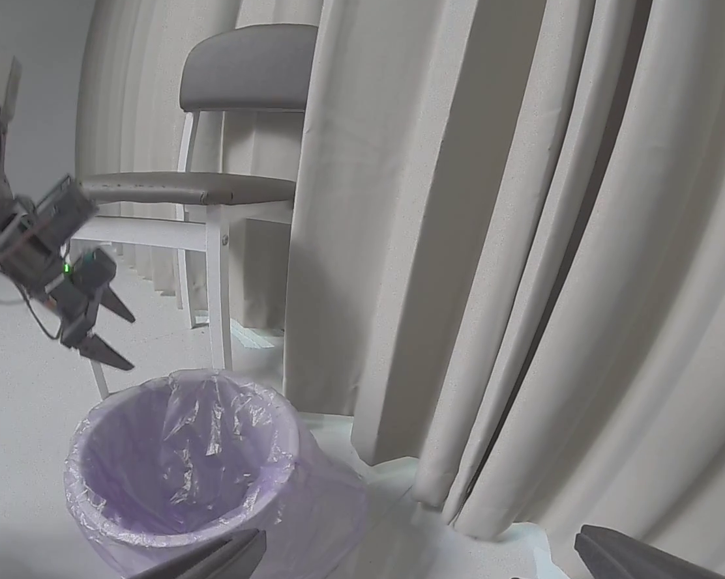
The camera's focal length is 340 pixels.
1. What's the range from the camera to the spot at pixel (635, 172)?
24.4 cm
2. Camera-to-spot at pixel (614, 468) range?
32.2 cm
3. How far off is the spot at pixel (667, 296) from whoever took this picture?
29.5 cm
